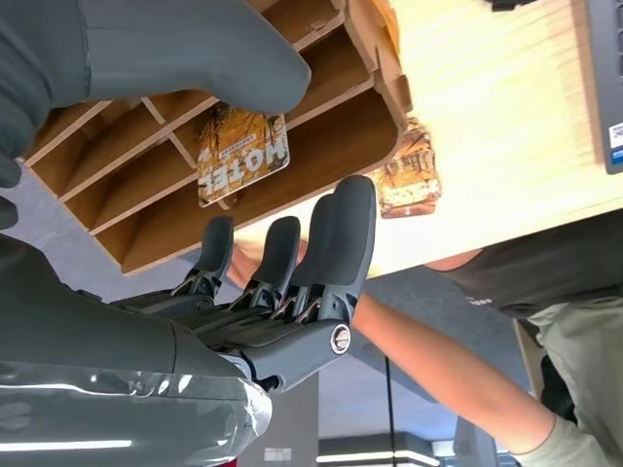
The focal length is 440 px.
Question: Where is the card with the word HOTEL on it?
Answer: It is in the wooden slotted holder.

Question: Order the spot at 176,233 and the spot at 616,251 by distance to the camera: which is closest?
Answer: The spot at 176,233.

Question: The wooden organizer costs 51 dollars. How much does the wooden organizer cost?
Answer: 51 dollars

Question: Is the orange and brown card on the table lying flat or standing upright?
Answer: It is lying flat.

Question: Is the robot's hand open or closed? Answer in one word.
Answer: Open

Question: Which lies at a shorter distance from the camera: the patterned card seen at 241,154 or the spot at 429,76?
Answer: The patterned card seen at 241,154.

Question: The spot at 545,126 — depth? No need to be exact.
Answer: 0.35 meters.

